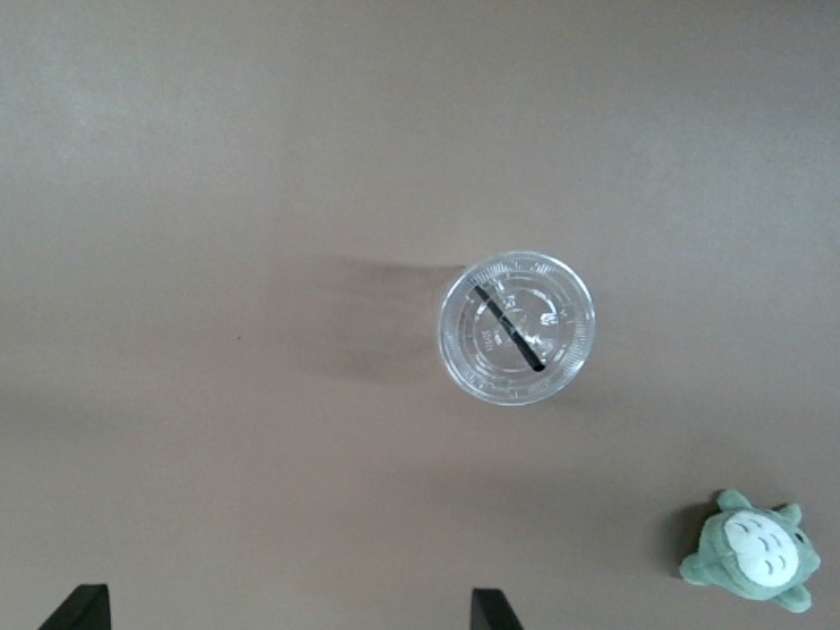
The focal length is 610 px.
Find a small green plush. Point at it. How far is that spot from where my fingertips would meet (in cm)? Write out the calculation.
Where the fingertips would meet: pixel (297, 603), depth ≈ 16.4 cm
Small green plush: pixel (753, 553), depth ≈ 50.3 cm
Ahead = object depth - fingertip depth = 50.3 - 16.4 = 33.9 cm
Right of the fingertips ≈ 35.6 cm
Down from the fingertips ≈ 8.3 cm
Distance = √(ahead² + right² + down²) = √(33.9² + 35.6² + 8.3²) = 49.9 cm
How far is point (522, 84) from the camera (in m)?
0.479
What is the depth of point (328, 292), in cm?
52.2
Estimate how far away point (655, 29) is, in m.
0.468
